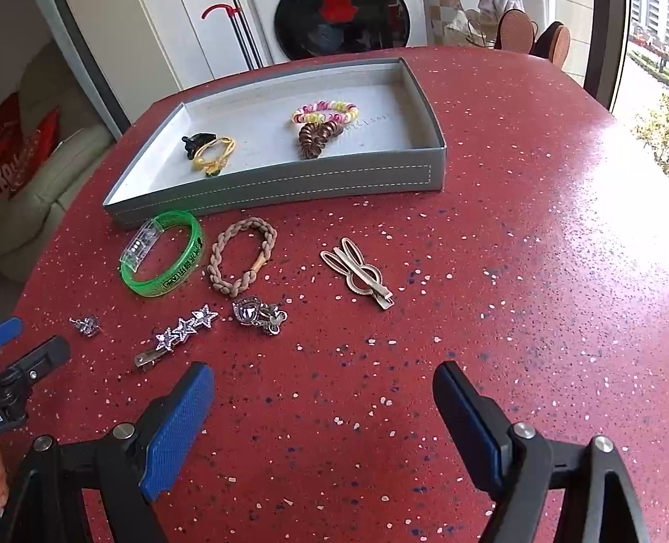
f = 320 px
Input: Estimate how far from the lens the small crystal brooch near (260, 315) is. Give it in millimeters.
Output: about 173 millimeters
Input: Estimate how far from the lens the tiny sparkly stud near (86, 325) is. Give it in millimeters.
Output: about 189 millimeters
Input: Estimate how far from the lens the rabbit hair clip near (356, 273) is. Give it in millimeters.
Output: about 179 millimeters
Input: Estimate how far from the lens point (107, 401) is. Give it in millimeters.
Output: about 158 millimeters
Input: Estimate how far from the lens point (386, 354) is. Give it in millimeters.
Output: about 152 millimeters
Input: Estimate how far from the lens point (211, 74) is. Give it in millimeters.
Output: about 1057 millimeters
